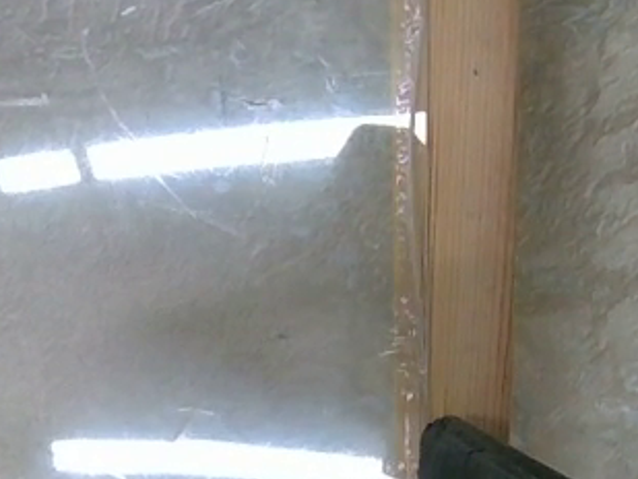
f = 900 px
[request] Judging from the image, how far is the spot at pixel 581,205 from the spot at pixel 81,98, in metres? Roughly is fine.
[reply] Somewhere around 0.09 m.
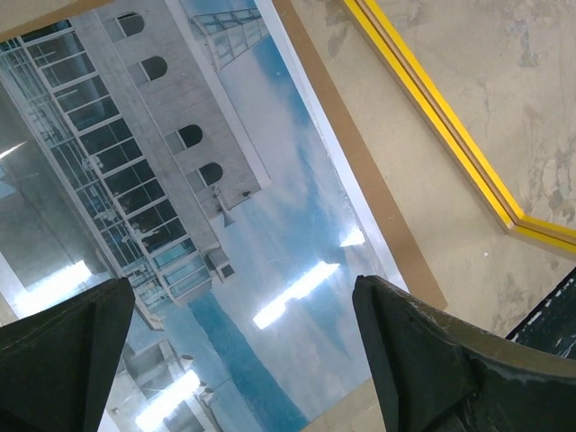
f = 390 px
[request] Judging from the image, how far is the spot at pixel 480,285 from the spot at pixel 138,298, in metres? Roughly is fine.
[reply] Somewhere around 0.35 m.
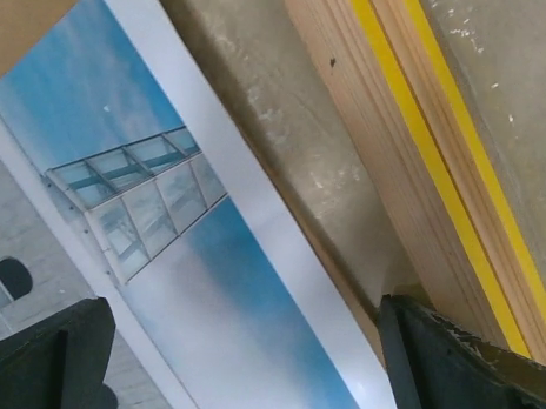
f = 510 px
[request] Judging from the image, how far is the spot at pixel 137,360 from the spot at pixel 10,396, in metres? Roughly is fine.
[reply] Somewhere around 0.10 m.
